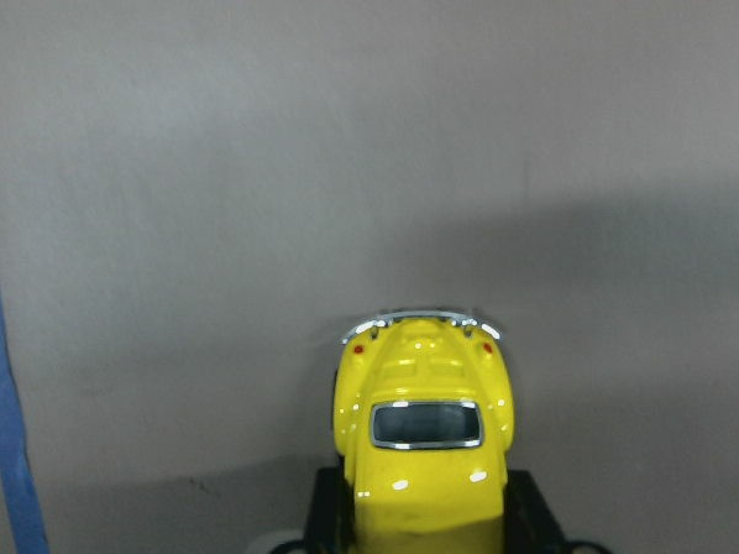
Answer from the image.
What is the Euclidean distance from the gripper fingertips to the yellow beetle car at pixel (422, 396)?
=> 0.042 m
